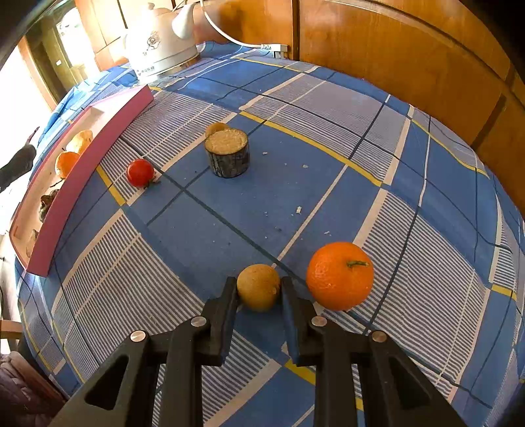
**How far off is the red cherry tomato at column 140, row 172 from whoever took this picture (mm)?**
146

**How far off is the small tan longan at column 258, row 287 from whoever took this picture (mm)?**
100

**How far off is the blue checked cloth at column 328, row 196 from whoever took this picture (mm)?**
145

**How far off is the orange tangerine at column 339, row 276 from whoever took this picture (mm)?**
92

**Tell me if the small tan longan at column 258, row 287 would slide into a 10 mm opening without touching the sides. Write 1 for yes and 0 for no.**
0

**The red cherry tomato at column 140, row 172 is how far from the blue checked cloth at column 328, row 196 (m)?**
0.154

